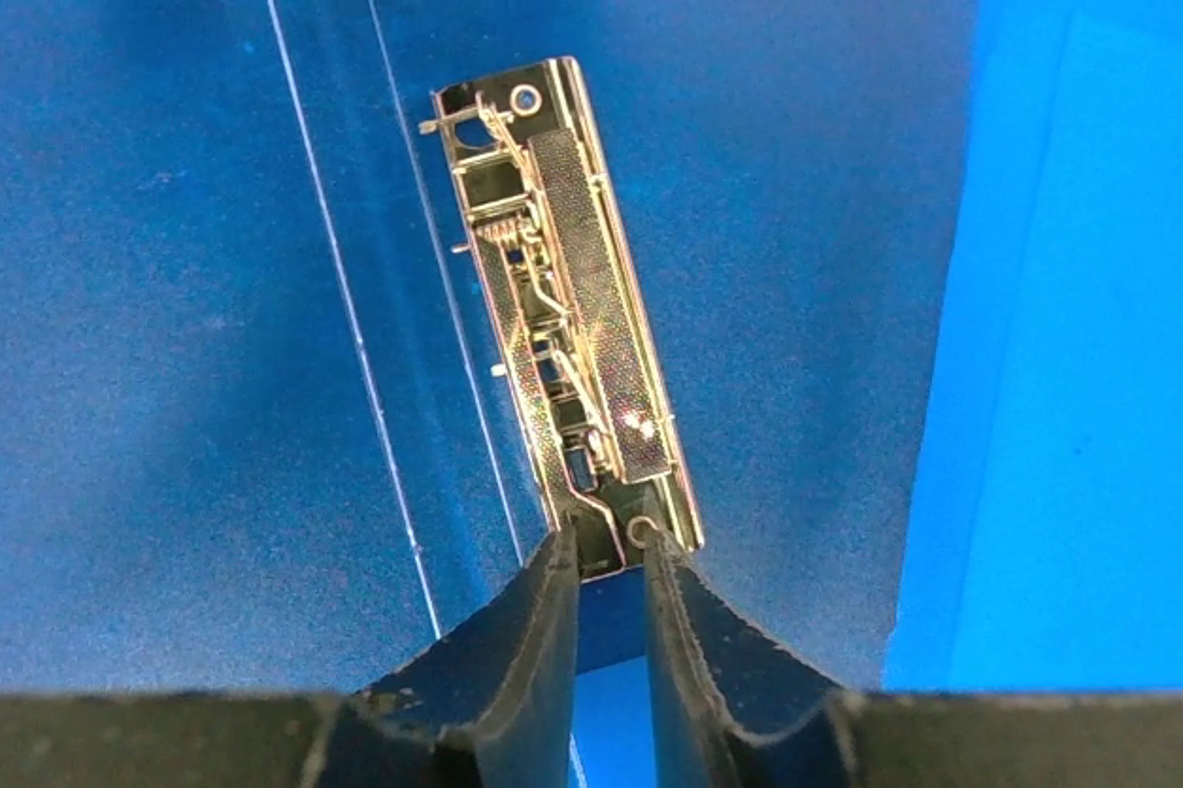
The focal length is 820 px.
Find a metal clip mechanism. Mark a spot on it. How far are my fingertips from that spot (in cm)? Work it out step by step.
Where the fingertips would meet: at (612, 549), depth ≈ 14.9 cm
Metal clip mechanism: at (514, 123), depth ≈ 15.3 cm
Forward = object depth − fingertip depth = 15.3 − 14.9 = 0.4 cm
Right of the fingertips ≈ -1.9 cm
Down from the fingertips ≈ -8.0 cm
Distance = √(forward² + right² + down²) = √(0.4² + (-1.9)² + (-8.0)²) = 8.2 cm
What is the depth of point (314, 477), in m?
0.15
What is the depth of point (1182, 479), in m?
0.17
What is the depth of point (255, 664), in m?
0.15
